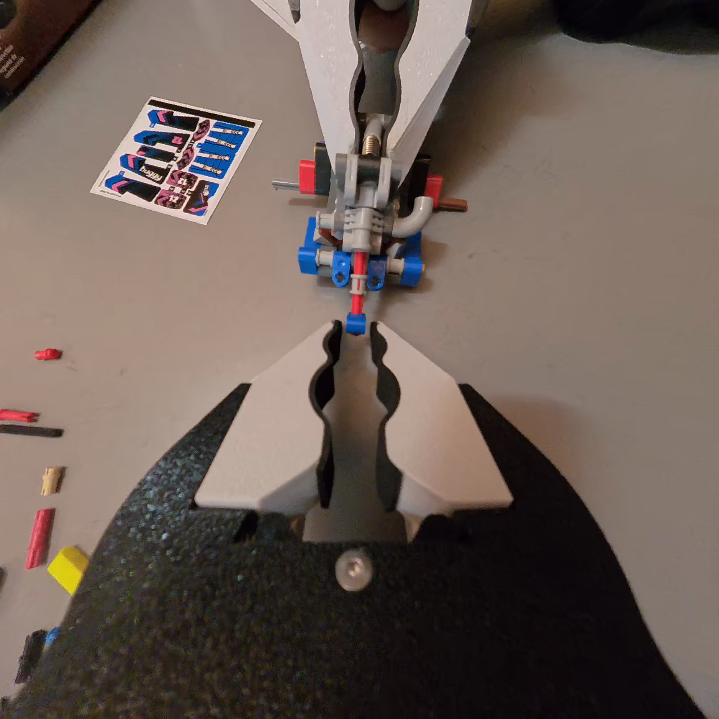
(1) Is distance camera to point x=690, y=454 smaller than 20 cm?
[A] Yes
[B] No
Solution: A
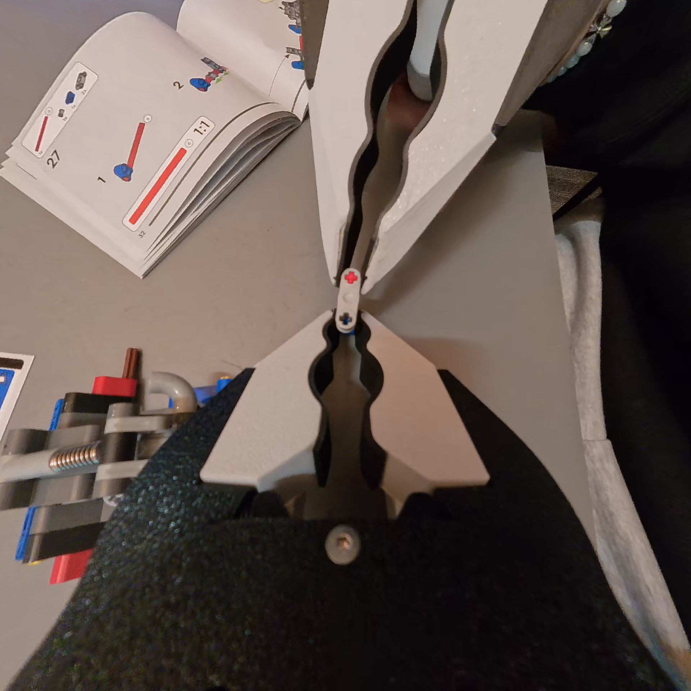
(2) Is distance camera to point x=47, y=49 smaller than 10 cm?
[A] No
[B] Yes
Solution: A
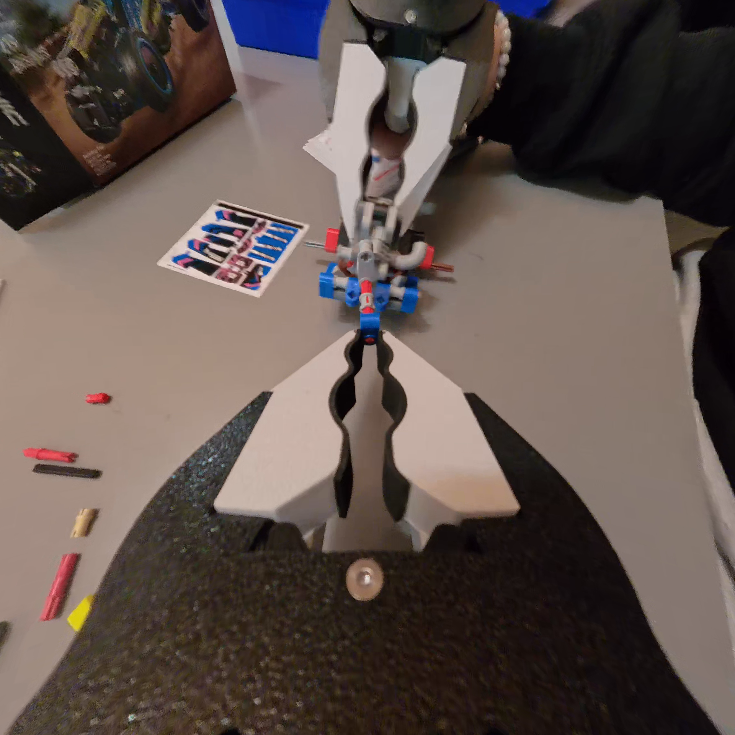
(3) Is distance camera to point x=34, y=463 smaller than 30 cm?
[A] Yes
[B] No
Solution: A
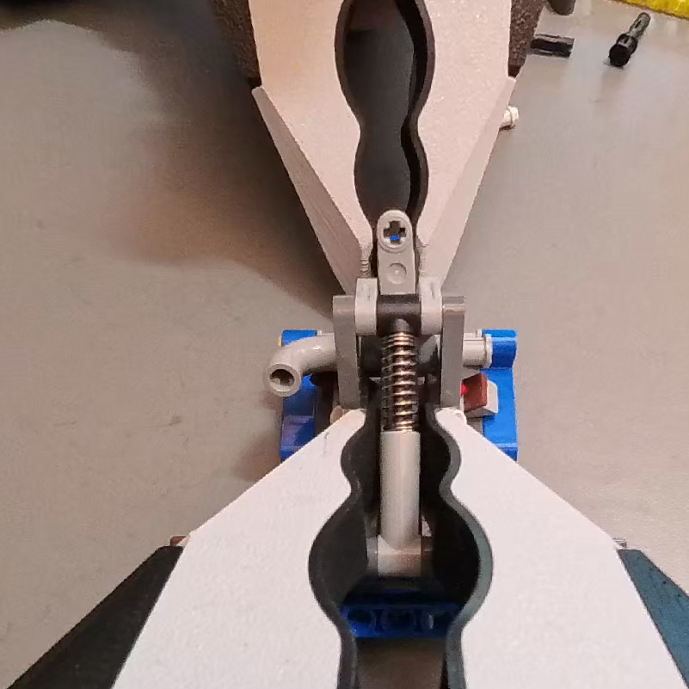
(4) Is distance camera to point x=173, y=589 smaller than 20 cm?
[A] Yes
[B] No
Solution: A
